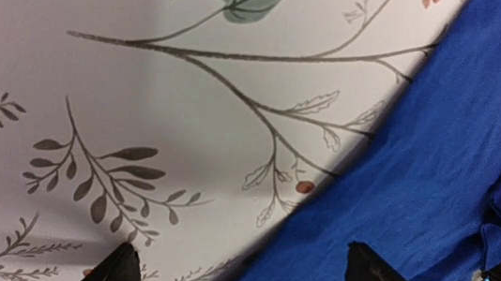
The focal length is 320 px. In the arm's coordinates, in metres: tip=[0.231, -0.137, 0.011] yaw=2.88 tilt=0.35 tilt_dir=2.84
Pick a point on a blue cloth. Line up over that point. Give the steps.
Blue cloth: pixel (443, 196)
Spot straight below the gripper: (230, 234)
Gap right in the image ≈ 0.121 m
Gap up in the image ≈ -0.027 m (as if seen from straight overhead; perspective puts the point's pixel above the landing spot)
Image right, in the arm's axes = (cos(yaw), sin(yaw)) = (cos(2.88), sin(2.88)) = (-0.966, 0.259)
Image up, in the arm's axes = (-sin(yaw), cos(yaw)) = (-0.259, -0.966)
Move = gap right × image right + gap up × image up = 0.121 × (-0.966, 0.259) + (-0.027) × (-0.259, -0.966) = (-0.110, 0.057) m
New position = tip + move = (0.231, -0.137) + (-0.110, 0.057) = (0.121, -0.080) m
Length of the move = √((-0.110)² + 0.057²) = 0.124 m
Lined up to begin with (within 0.02 m)? 0.124 ≥ 0.02, so no
